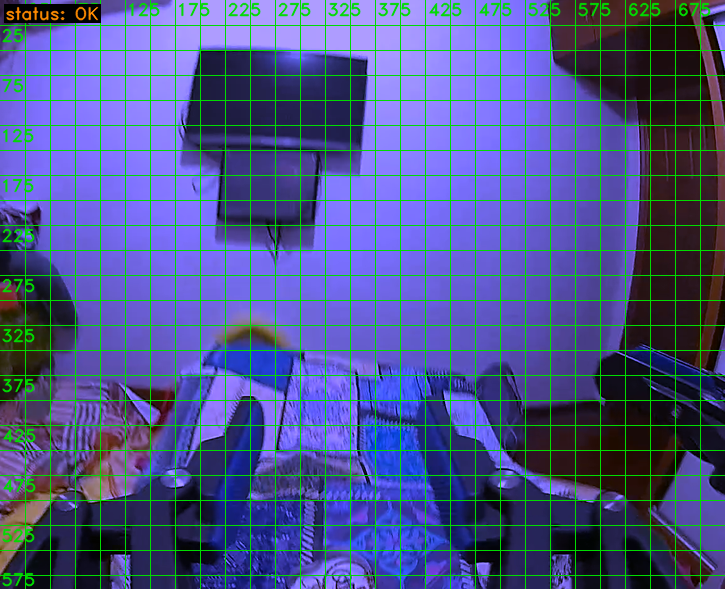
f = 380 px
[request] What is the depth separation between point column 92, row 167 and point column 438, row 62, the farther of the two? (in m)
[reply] 0.23 meters
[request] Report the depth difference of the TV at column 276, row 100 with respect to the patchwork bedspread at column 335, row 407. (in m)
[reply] 0.54 meters
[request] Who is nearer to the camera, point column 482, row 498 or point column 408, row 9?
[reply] point column 482, row 498
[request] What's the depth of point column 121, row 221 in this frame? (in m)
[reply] 1.40 meters
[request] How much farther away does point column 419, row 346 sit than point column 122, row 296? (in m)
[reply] 0.33 meters
